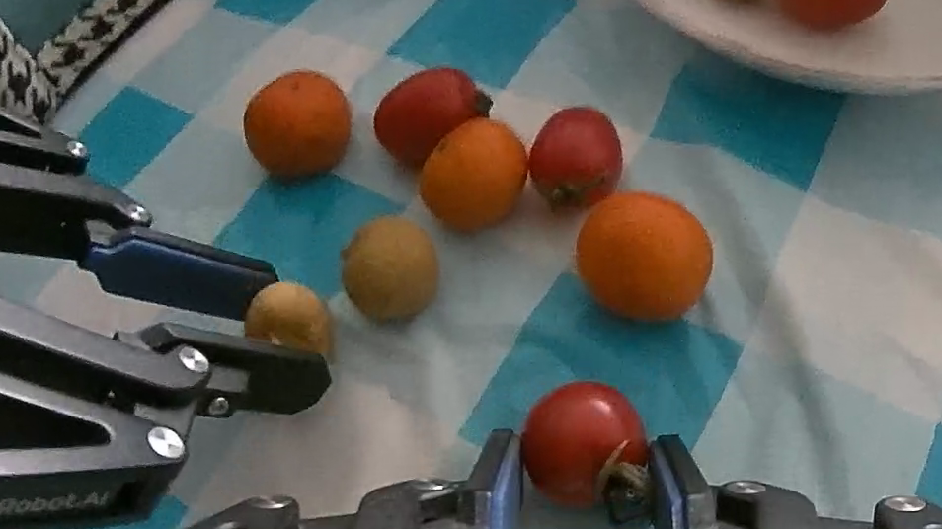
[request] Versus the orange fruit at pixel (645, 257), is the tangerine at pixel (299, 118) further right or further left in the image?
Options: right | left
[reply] left
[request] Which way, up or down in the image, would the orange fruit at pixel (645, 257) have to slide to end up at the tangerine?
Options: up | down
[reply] up
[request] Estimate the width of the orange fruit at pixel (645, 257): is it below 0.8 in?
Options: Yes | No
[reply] No
